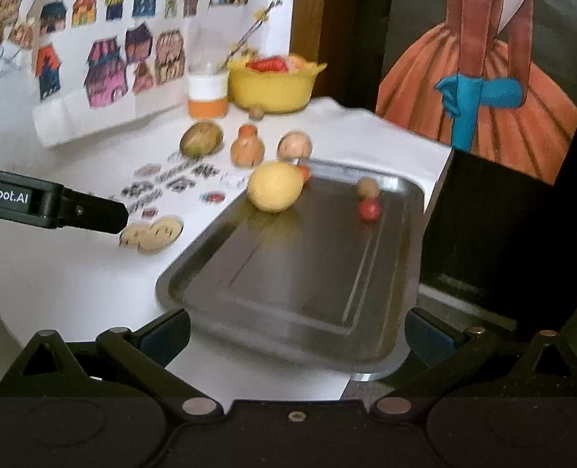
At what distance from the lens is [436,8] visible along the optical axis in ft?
2.19

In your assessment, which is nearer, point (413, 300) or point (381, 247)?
point (413, 300)

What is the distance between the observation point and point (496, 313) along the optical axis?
104.0 cm

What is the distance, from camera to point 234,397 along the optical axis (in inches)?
7.84

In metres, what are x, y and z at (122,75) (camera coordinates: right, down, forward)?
(-0.273, -0.257, 0.450)

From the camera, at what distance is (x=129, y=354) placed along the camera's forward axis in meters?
0.07

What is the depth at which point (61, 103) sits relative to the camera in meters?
0.38

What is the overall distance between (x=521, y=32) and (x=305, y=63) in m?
0.59

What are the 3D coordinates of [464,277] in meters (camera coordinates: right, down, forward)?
(0.626, 0.158, 1.061)

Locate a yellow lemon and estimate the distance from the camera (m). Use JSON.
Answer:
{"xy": [275, 187], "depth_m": 0.347}

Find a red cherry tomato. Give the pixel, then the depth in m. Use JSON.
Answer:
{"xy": [369, 209], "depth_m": 0.355}

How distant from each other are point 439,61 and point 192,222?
790mm

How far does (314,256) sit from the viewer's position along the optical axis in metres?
0.32

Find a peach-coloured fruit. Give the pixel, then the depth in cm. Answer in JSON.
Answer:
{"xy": [295, 146], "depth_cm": 46.3}

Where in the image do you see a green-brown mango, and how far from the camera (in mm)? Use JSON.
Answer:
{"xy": [201, 139], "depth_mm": 452}

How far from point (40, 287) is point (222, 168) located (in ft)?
0.95

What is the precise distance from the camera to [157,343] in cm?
9.9

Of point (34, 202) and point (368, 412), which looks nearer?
point (368, 412)

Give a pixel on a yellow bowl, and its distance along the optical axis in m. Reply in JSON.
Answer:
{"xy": [272, 87], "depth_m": 0.591}

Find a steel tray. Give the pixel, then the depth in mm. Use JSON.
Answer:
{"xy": [307, 276], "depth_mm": 294}

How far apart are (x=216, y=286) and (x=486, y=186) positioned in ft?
2.94

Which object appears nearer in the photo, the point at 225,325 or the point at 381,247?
the point at 225,325

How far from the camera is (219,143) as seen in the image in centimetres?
47.3
